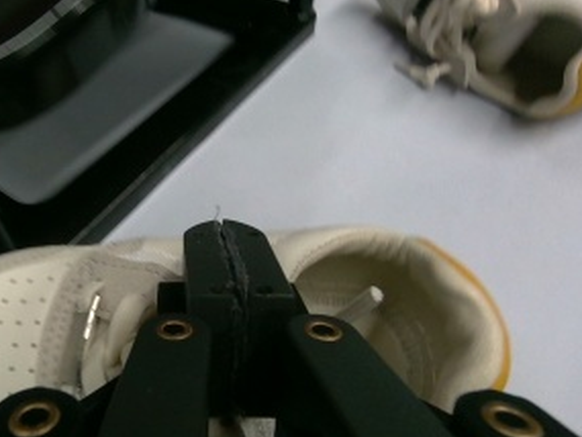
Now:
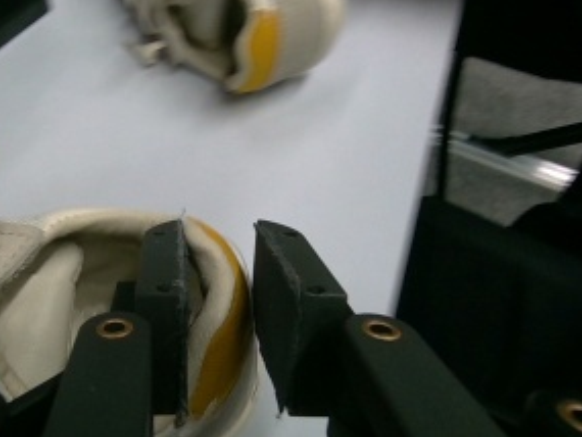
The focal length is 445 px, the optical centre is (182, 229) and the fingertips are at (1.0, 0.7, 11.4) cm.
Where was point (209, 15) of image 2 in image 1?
[510, 39]
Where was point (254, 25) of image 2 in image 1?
out of view
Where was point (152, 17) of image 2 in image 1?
[443, 39]
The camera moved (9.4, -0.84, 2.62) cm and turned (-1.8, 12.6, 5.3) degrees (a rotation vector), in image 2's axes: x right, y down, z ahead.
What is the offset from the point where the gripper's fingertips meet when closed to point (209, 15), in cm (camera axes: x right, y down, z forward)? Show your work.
In image 1: (510, 39)
Lens distortion: small
Without the rotation = (510, 39) rotated by (1.8, -12.6, -5.3) degrees = (365, 23)
Parallax in x = 365 - 209 = 156 px
Pixels from centre = 365 - 182 = 183 px
Depth = (focal length * move right - pixels from centre * move ahead) / parallax = (445 * 9.4 - 183 * 2.62) / 156 = (4183 - 479.46) / 156 = 3703.54 / 156 = 23.7 cm
Right of the camera = (x - centre x) * depth / focal length = (209 - 182) * 23.7 / 445 = 1.4 cm
Down from the camera = (y - centre y) * depth / focal length = (15 - 229) * 23.7 / 445 = -11.4 cm
From the fingertips = (right, down, depth) - fingertips = (1.4, -11.4, 23.7) - (1.0, 0.7, 11.4) = (0.4, -12.1, 12.3) cm
Would closing now pinch that exact spot? no
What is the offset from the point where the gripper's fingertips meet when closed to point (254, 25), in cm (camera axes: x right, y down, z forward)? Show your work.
In image 1: out of view, so can't triangulate
Estimated depth ~ 19.9 cm
Right of the camera = (x - centre x) * depth / focal length = (254 - 182) * 19.9 / 445 = 3.2 cm
Down from the camera = (y - centre y) * depth / focal length = (25 - 229) * 19.9 / 445 = -9.1 cm
From the fingertips = (right, down, depth) - fingertips = (3.2, -9.1, 19.9) - (1.0, 0.7, 11.4) = (2.2, -9.8, 8.5) cm
Would closing now pinch that exact spot? no
